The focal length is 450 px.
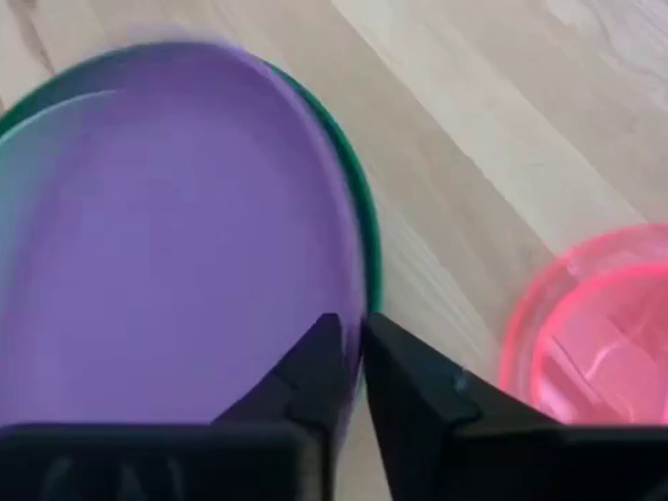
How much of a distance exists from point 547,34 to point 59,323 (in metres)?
0.29

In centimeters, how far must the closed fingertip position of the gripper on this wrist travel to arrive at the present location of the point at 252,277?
7.5

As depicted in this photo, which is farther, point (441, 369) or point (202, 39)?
point (202, 39)

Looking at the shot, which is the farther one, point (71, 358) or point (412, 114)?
point (412, 114)

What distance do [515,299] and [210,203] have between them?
0.480 ft

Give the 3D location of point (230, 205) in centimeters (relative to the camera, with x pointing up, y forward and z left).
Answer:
(1.9, 18.5, 4.3)

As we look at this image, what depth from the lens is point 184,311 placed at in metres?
0.18

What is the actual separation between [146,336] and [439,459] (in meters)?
0.15

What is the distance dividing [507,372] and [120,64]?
23.3 cm

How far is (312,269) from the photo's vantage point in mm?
171

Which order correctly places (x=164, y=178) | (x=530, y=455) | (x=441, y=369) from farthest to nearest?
(x=164, y=178) → (x=441, y=369) → (x=530, y=455)

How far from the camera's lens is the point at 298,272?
6.80 inches

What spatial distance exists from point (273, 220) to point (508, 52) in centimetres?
17.3

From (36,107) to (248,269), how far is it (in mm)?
145

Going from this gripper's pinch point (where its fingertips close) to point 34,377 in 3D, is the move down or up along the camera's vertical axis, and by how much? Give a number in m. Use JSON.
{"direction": "down", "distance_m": 0.040}

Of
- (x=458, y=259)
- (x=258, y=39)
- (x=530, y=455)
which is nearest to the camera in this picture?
(x=530, y=455)

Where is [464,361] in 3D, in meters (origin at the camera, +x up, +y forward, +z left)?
(-0.051, 0.211, -0.060)

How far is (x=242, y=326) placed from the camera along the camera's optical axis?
0.17 m

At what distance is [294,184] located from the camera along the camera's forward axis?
0.591 ft

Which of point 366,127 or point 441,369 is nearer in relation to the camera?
point 441,369

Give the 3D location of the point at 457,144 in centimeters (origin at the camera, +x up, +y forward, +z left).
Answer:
(5.6, 24.3, -6.5)

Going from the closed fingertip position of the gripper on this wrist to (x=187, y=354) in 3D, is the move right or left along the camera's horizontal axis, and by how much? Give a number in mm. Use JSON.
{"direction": "left", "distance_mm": 62}

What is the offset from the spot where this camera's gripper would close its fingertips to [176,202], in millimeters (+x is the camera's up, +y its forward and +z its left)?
(40, 83, 73)

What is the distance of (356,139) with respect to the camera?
0.25 meters

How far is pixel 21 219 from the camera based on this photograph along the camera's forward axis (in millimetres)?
215

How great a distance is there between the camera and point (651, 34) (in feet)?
0.80

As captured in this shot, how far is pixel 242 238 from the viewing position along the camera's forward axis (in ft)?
0.59
